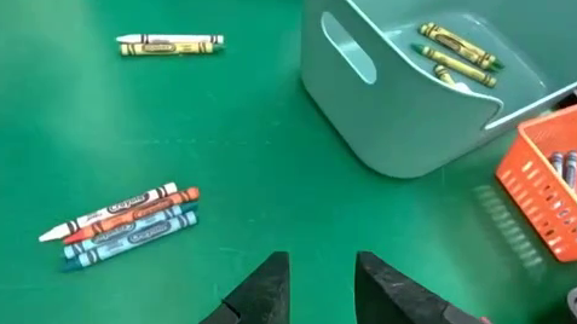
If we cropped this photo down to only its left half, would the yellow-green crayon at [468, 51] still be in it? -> no
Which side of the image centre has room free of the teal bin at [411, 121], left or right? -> left
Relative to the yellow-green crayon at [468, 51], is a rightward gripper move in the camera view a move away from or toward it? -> toward
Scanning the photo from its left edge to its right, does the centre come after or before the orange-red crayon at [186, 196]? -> after
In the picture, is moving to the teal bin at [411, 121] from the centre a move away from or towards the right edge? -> towards
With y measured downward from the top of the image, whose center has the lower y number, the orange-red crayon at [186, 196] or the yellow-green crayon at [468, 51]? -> the yellow-green crayon
